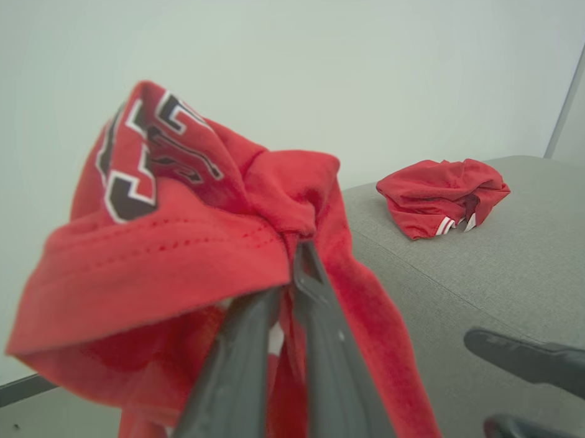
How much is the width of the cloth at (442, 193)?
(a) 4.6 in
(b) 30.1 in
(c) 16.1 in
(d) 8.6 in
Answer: (a) 4.6 in
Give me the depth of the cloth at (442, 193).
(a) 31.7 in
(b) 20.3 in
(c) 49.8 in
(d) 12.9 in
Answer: (b) 20.3 in
